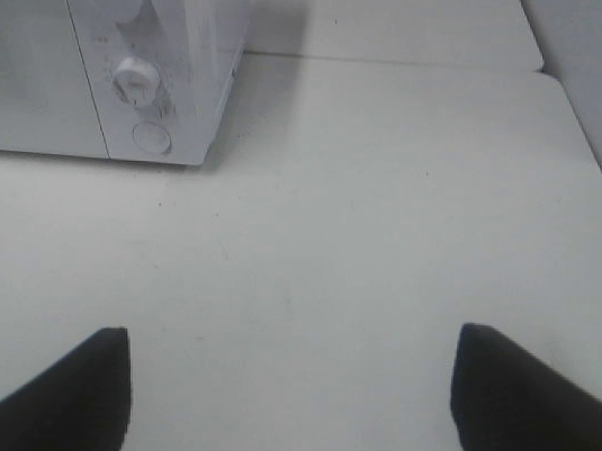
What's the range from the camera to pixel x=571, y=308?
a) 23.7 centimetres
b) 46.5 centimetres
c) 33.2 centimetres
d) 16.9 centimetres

b

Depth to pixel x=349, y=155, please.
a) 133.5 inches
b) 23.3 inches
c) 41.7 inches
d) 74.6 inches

b

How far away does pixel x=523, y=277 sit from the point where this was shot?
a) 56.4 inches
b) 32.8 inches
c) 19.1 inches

c

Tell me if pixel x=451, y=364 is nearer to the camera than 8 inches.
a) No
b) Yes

a

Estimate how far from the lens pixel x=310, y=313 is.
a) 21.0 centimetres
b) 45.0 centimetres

b

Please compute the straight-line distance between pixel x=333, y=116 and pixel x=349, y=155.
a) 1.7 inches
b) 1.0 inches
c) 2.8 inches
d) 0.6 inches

c

